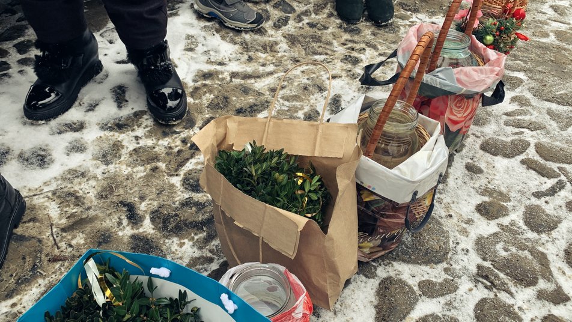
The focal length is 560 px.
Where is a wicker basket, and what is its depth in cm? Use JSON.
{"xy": [377, 206], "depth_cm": 108.0}
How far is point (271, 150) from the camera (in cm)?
105.2
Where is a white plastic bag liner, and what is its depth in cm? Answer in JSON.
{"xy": [408, 169], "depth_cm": 101.9}
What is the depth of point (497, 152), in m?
1.504
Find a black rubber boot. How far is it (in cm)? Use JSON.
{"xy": [61, 76], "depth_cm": 145.6}
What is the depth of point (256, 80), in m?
1.711
